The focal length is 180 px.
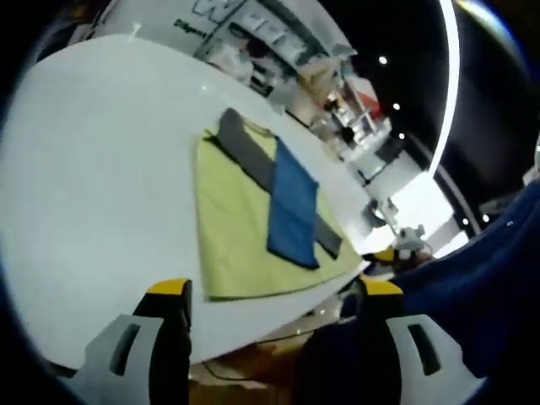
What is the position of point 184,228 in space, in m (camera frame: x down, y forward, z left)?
(0.023, 0.148, 0.082)

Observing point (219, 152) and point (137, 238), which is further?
point (219, 152)

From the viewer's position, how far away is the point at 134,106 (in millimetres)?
181

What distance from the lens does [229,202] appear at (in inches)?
8.30

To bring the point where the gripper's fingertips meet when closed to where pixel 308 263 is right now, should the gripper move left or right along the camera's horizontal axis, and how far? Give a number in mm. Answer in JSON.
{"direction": "right", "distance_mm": 49}

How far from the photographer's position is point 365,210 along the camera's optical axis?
0.860 meters

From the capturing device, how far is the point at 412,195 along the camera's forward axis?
3.945 m

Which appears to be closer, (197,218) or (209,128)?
(197,218)

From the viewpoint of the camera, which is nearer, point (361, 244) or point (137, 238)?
point (137, 238)

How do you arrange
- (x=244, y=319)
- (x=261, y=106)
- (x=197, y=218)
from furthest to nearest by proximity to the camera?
(x=261, y=106) → (x=197, y=218) → (x=244, y=319)

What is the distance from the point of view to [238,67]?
135.0 centimetres

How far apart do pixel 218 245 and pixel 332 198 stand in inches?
18.78

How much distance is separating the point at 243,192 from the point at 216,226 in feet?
0.262

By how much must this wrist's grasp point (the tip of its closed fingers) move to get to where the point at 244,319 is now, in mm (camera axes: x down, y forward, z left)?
(49, 4, 23)

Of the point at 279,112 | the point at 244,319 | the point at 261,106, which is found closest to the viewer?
the point at 244,319

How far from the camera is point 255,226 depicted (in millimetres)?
215

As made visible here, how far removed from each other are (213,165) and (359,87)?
14.444ft

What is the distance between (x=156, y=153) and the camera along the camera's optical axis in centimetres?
17.2

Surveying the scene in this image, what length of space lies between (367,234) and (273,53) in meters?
2.869

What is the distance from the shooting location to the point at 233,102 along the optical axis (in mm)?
518

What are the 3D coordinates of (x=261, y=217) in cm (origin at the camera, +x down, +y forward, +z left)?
(1.9, 23.5, 1.7)

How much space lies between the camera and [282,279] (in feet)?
0.614

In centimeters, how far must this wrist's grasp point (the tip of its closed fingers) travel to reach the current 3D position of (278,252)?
8.9

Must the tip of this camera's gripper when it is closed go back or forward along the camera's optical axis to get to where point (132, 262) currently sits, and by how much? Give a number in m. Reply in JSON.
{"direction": "back", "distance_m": 0.030}

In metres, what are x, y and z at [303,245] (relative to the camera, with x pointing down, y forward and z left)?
(0.063, 0.258, -0.043)

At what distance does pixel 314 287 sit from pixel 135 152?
0.277m

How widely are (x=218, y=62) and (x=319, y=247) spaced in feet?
5.723
